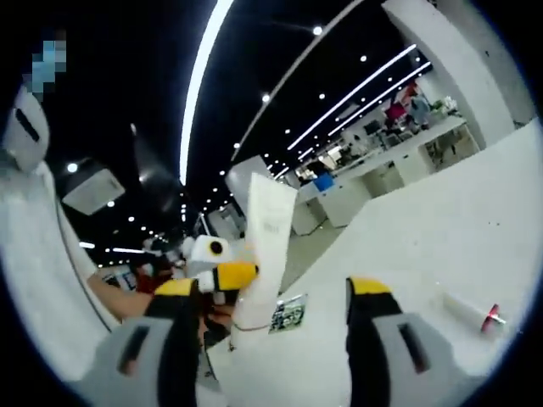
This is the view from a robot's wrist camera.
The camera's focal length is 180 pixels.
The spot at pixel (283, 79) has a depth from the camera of 8.0 ft.
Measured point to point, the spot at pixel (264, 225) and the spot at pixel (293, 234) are 14.4 ft apart.
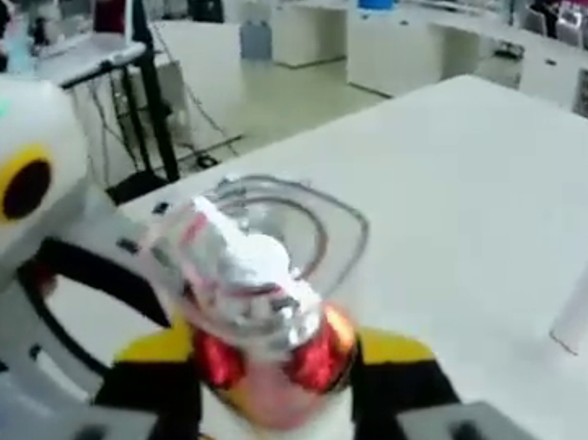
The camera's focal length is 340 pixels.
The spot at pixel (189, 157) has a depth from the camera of 6.4 ft.
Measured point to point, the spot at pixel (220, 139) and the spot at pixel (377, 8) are 5.8 ft apart.
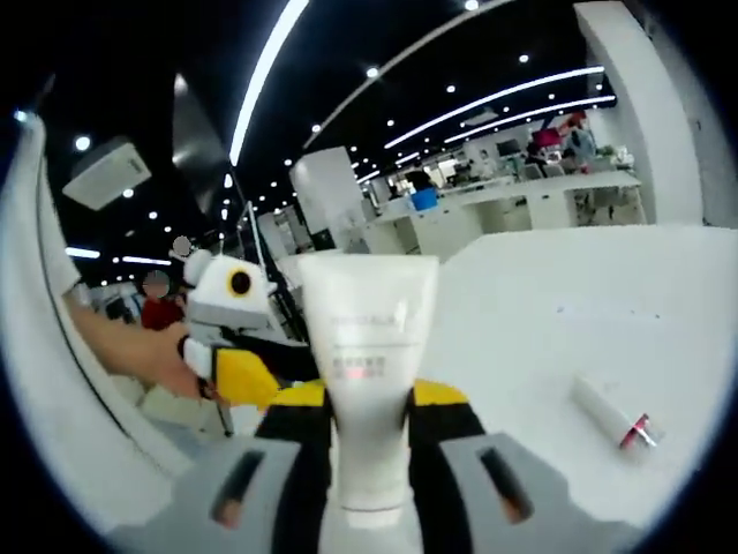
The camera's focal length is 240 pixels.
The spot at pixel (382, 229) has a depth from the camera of 12.4 ft.
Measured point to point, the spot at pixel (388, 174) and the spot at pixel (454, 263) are 17.4 ft apart.
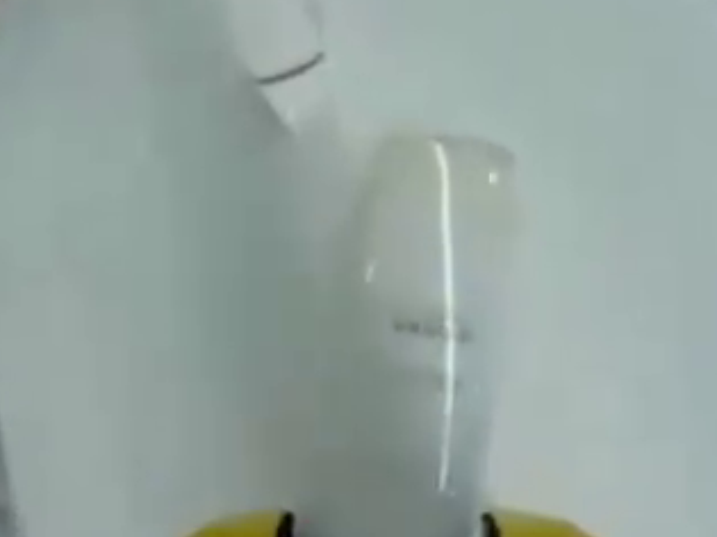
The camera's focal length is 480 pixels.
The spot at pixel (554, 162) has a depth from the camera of 0.5 ft.
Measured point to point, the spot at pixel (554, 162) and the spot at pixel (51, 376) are 0.7 ft apart.
